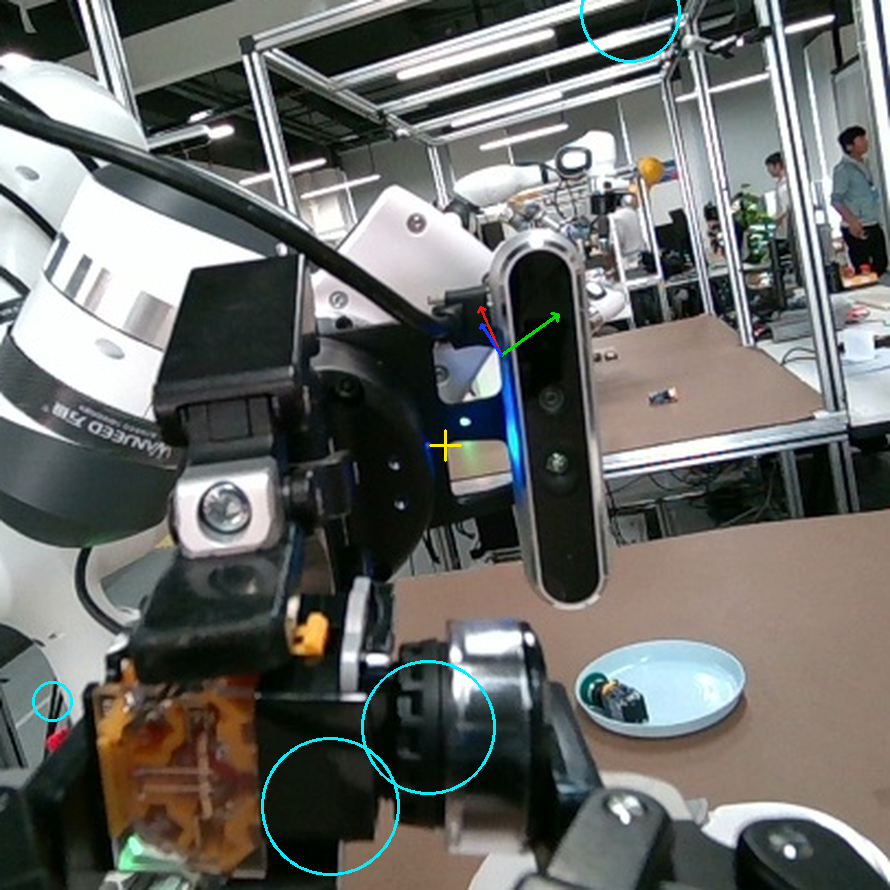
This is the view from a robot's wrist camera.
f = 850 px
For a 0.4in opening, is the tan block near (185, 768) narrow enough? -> No
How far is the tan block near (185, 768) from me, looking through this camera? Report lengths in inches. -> About 4.9in
